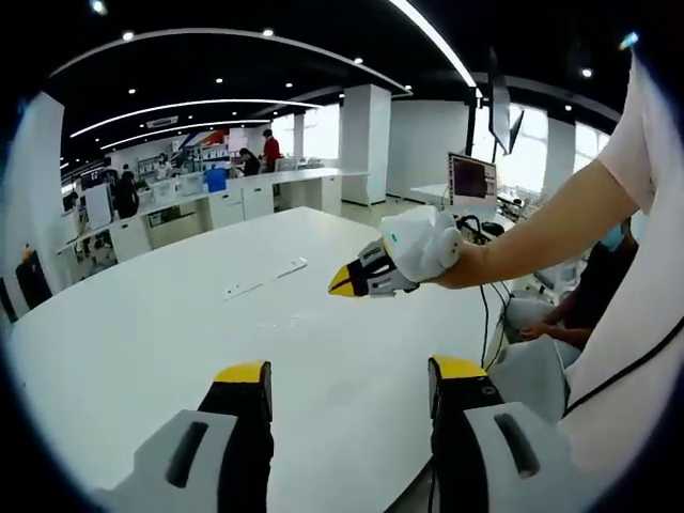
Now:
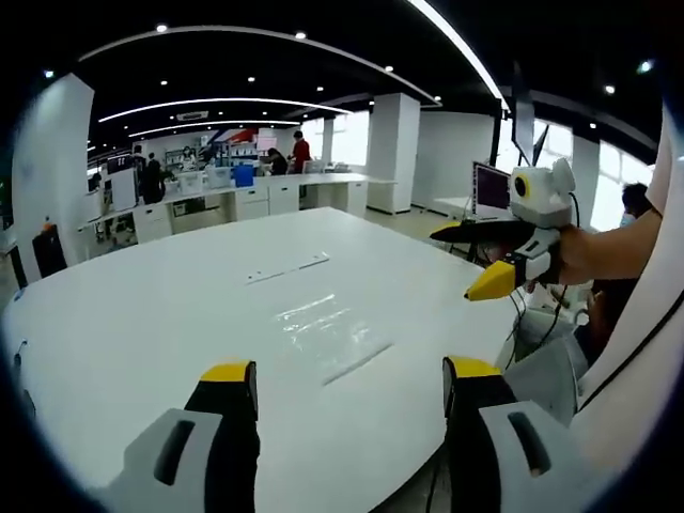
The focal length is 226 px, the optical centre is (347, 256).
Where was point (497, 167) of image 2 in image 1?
[473, 156]
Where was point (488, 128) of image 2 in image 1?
[463, 116]
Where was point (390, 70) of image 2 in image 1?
[360, 61]
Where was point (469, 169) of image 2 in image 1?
[445, 160]
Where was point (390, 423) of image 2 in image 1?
[382, 430]
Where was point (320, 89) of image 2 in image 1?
[288, 85]
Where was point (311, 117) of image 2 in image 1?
[281, 113]
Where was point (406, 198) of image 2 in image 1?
[381, 188]
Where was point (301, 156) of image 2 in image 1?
[272, 154]
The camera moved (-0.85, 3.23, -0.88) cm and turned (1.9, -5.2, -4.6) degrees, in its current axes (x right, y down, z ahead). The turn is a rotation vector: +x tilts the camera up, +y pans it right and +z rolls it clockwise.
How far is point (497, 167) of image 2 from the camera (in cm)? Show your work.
Match in image 1: (473, 156)
Lens distortion: too large to triangulate
Estimated depth ≈ 81.4 cm
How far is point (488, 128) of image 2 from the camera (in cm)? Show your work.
Match in image 1: (463, 116)
Lens distortion: too large to triangulate
Estimated depth ≈ 353.4 cm
